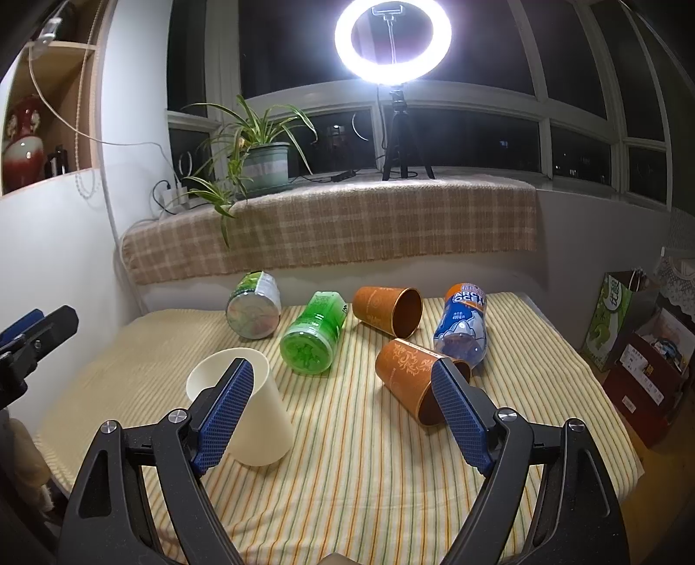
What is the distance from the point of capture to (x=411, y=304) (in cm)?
38.0

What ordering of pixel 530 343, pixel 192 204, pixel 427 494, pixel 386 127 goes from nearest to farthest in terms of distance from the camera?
pixel 427 494 < pixel 530 343 < pixel 192 204 < pixel 386 127

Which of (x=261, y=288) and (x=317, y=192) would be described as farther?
(x=317, y=192)

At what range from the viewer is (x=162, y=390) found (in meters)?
0.298

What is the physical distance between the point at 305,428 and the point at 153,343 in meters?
0.359

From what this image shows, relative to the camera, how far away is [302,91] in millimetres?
954

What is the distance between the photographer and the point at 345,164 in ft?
3.748

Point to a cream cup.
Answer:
(247, 412)

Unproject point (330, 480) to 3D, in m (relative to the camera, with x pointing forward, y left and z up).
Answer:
(0.191, 0.010, -0.169)

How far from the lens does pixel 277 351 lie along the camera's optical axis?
37.1cm

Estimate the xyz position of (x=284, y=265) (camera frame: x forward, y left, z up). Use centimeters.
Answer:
(49.9, 10.9, 4.5)

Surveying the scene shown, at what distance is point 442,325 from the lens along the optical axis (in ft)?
0.960

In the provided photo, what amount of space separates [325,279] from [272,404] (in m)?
0.332

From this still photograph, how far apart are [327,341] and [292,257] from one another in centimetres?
23.6

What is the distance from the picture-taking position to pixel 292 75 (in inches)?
36.88

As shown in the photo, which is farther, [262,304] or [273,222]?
[273,222]

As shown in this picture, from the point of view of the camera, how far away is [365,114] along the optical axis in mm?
1024

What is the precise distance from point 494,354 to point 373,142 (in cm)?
107.2
